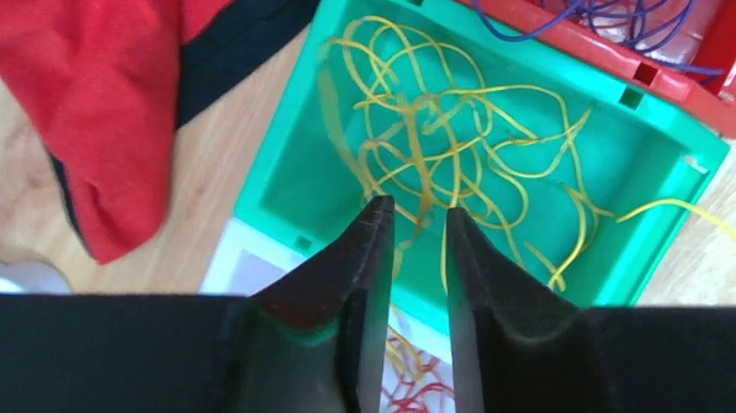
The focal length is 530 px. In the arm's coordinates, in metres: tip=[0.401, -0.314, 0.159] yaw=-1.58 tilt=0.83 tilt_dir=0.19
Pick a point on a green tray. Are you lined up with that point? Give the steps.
Green tray: at (652, 154)
Going straight down, the gripper lands at: (475, 166)
Gap right in the picture ≈ 0.084 m
Gap up in the picture ≈ 0.010 m
Picture right, in the arm's axes = (cos(yaw), sin(yaw)) = (cos(-1.58), sin(-1.58)) = (-0.009, -1.000)
Picture up, in the arm's axes = (-sin(yaw), cos(yaw)) = (1.000, -0.009)
Move = gap right · picture right + gap up · picture up = 0.084 · (-0.009, -1.000) + 0.010 · (1.000, -0.009) = (0.009, -0.084) m
New position = tip + move = (0.401, -0.314) + (0.009, -0.084) = (0.410, -0.398) m
Length of the move = √(0.009² + (-0.084)²) = 0.084 m
Lined up (within 0.02 m)? 0.084 ≥ 0.02, so no
